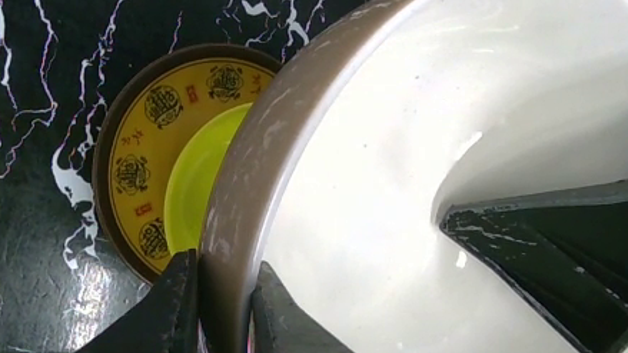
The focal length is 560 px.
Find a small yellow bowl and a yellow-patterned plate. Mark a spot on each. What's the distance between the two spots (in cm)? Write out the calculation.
Small yellow bowl: pixel (193, 176), depth: about 28.1 cm
Yellow-patterned plate: pixel (186, 87), depth: about 32.0 cm
Difference across the image: about 5.3 cm
Depth difference = 32.0 - 28.1 = 3.9 cm
Distance = sqrt(difference across the image^2 + depth difference^2) = sqrt(5.3^2 + 3.9^2) = 6.6 cm
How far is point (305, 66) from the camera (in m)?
0.13
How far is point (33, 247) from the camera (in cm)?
30.1
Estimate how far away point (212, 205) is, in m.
0.14
